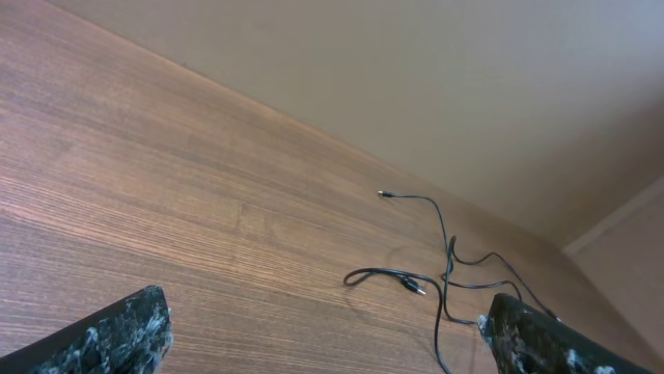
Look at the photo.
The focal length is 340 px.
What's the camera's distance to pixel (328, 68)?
approximately 0.577 m
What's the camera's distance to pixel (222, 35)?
approximately 0.525 m
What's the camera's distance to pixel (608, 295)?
approximately 0.867 m
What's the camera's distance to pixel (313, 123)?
approximately 0.638 m
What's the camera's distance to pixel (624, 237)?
approximately 0.892 m
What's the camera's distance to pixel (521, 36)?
approximately 0.581 m
